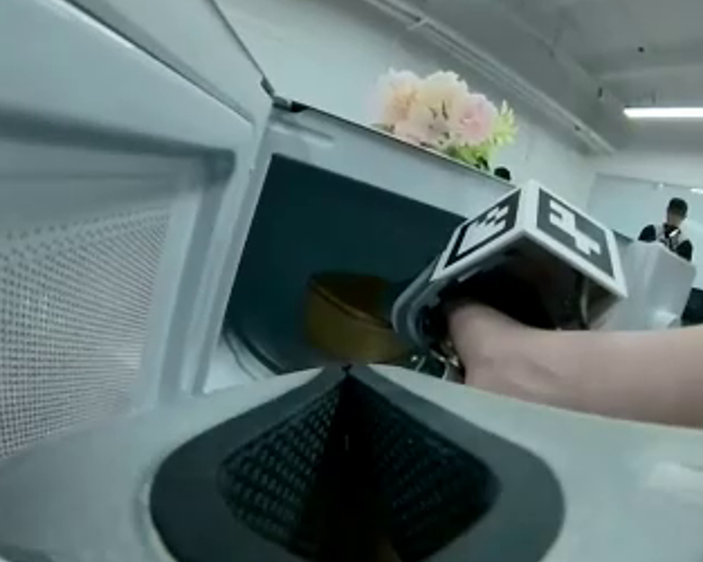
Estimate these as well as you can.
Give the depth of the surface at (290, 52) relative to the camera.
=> 115.3 in
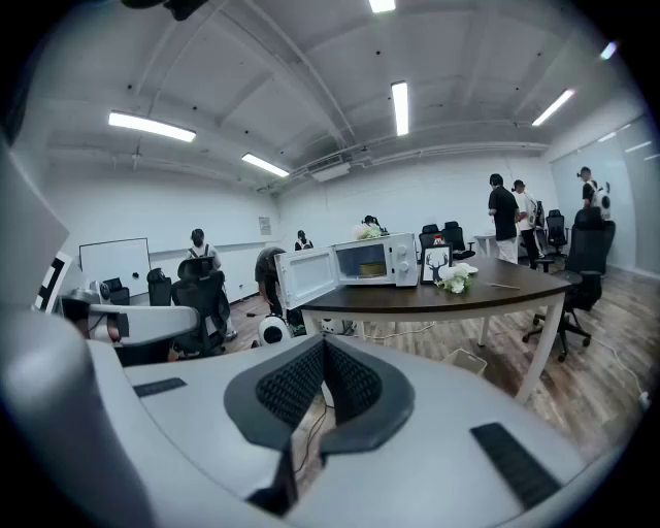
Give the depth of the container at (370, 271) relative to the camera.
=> 35.9 in
